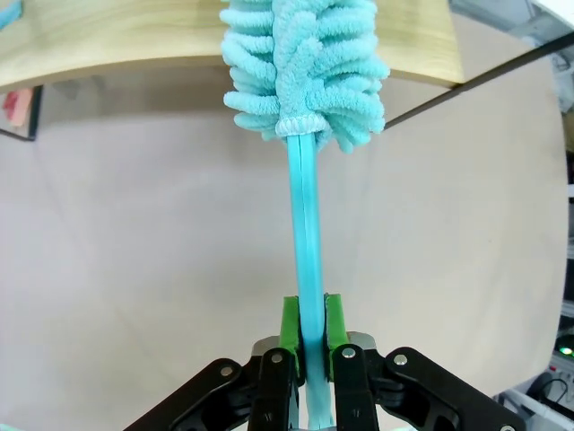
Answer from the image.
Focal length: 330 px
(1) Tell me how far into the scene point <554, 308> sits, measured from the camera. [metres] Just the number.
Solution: 0.434
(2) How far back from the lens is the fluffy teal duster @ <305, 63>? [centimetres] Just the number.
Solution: 10.5
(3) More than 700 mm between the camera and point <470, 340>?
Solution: no
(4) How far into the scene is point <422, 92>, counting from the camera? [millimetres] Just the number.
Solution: 363
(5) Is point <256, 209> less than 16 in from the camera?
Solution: yes
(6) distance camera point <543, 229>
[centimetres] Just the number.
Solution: 41.6
